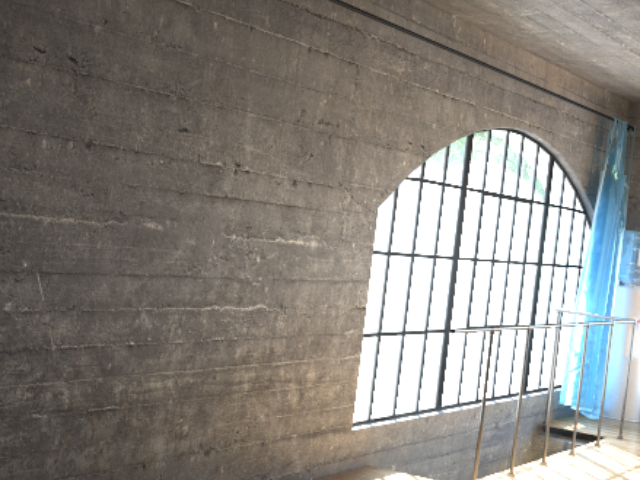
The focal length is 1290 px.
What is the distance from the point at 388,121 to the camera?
670cm

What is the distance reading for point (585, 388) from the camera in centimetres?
950

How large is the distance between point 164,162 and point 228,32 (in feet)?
2.19

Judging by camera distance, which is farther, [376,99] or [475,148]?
[475,148]

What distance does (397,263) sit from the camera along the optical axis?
32562 mm

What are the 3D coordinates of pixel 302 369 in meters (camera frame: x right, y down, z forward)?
(-0.09, 0.62, 6.20)

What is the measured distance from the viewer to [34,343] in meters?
4.48

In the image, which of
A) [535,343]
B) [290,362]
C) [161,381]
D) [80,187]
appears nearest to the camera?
[80,187]

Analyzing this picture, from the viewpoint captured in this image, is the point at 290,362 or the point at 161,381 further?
the point at 290,362

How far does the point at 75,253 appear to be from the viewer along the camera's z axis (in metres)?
4.62

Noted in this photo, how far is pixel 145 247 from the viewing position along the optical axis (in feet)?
16.3

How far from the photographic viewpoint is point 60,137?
176 inches

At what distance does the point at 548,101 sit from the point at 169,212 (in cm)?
438

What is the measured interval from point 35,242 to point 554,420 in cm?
599

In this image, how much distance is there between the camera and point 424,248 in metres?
32.4

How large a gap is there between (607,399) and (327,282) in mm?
4558

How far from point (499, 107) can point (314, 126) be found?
2331mm

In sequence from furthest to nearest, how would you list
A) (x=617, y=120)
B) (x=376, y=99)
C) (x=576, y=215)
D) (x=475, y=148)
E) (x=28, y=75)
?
(x=475, y=148)
(x=576, y=215)
(x=617, y=120)
(x=376, y=99)
(x=28, y=75)

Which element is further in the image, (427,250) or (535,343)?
(427,250)

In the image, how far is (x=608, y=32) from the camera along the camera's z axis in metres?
7.26

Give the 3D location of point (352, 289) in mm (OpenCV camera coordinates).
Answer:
(162, 251, 6555)

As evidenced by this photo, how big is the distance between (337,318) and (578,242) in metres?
21.9

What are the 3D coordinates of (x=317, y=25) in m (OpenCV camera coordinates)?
(-0.01, -0.99, 5.94)
